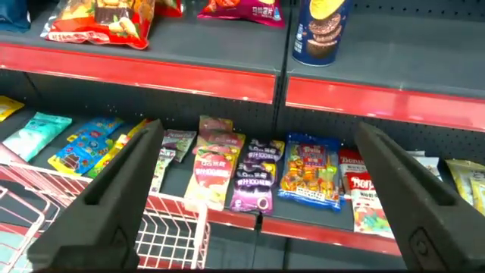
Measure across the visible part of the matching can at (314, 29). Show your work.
Physical size ≈ 6.0 cm
Opposite edges: (297, 27), (342, 34)
Size in pixels = sqrt((342 - 297)^2 + (34 - 27)^2) = 46 px
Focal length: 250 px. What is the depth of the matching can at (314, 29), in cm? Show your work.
Depth = focal length * physical size / size in pixels = 250 * 6.0 / 46 = 32.6 cm
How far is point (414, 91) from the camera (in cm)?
31.3
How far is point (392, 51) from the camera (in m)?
0.387
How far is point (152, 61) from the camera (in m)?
0.364
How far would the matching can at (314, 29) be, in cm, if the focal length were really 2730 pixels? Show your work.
Depth = focal length * physical size / size in pixels = 2730 * 6.0 / 46 = 356.1 cm
